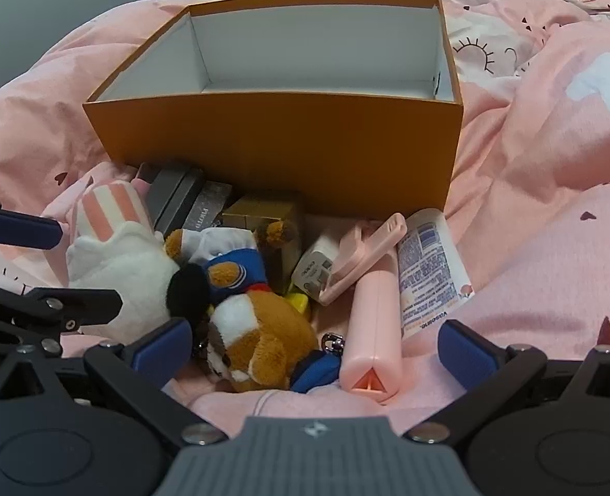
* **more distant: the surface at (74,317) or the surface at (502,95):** the surface at (502,95)
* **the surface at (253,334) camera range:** 0.190 m
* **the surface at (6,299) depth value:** 0.109 m
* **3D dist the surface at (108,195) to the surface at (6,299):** 0.115 m
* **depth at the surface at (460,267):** 0.227 m
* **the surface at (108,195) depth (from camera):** 0.211 m
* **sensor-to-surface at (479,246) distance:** 0.250 m
